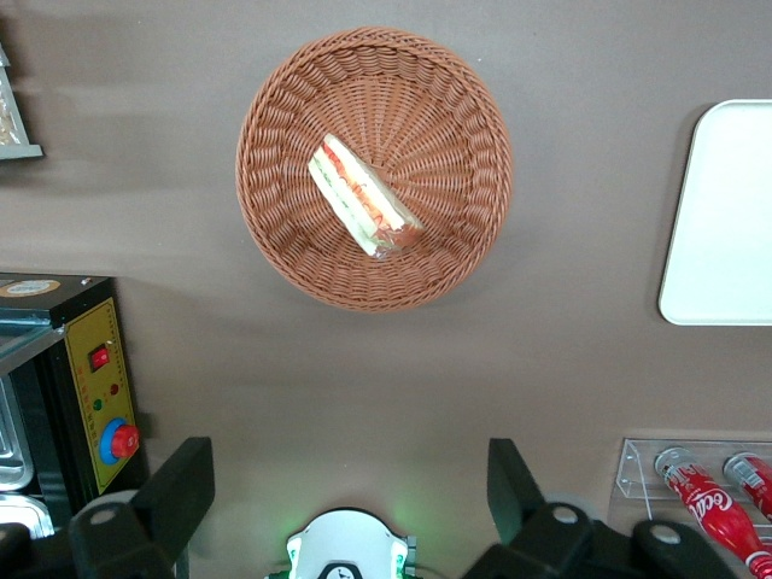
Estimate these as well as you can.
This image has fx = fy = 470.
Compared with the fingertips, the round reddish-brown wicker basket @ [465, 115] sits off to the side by 9 centimeters right.
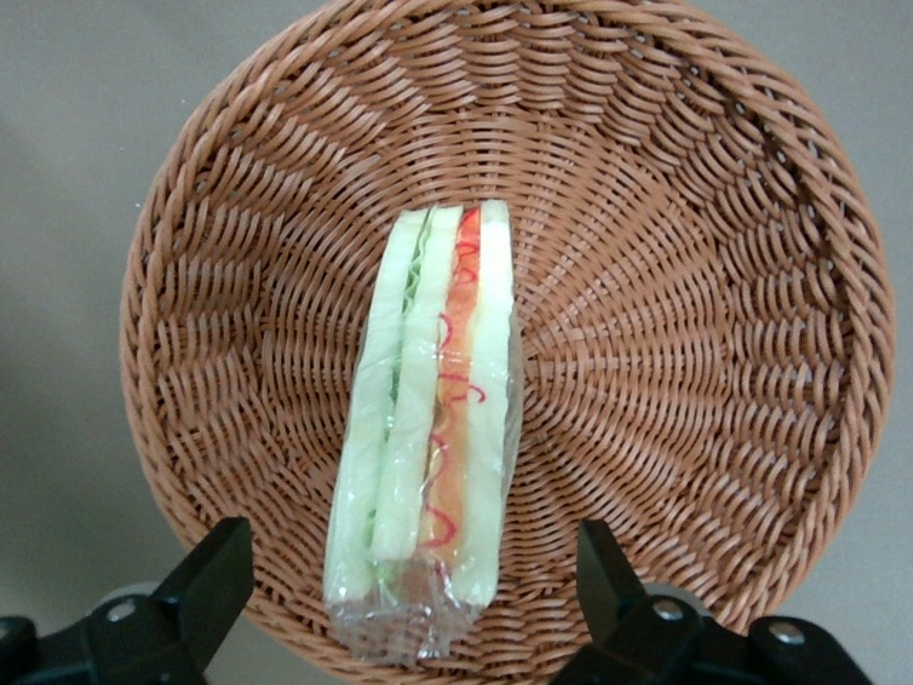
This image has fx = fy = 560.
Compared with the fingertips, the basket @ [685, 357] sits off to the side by 11 centimeters right.
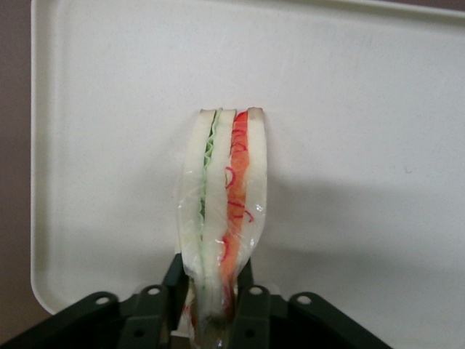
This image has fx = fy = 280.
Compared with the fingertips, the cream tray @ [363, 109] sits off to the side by 11 centimeters right.
